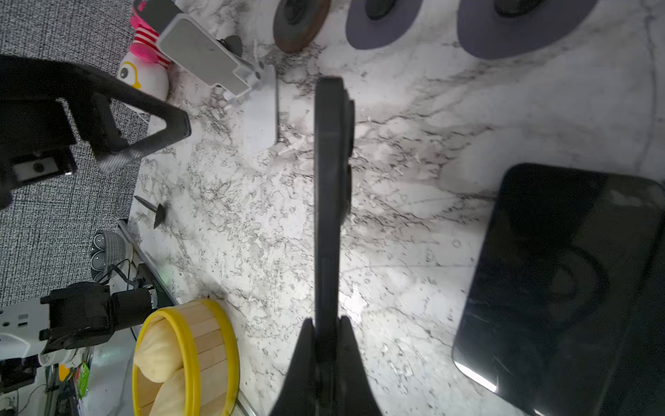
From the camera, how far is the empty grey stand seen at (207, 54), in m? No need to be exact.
Roughly 0.26 m.
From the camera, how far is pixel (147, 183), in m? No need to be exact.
Roughly 0.55 m.
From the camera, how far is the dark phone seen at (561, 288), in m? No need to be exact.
Roughly 0.14 m.
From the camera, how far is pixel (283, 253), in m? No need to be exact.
Roughly 0.29 m.
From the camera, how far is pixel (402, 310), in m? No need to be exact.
Roughly 0.20 m.
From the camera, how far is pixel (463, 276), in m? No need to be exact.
Roughly 0.18 m.
